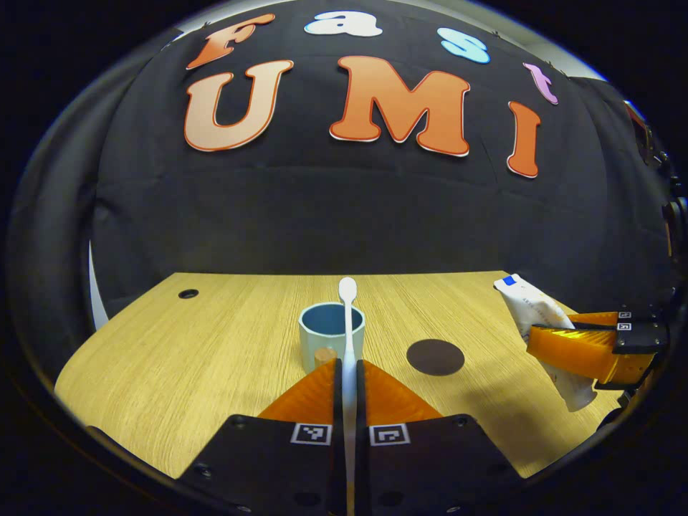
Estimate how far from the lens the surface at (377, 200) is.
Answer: around 61.1 cm
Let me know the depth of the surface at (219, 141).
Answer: around 50.0 cm
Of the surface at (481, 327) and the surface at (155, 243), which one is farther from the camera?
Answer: the surface at (155, 243)
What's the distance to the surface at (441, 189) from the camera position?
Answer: around 60.6 cm
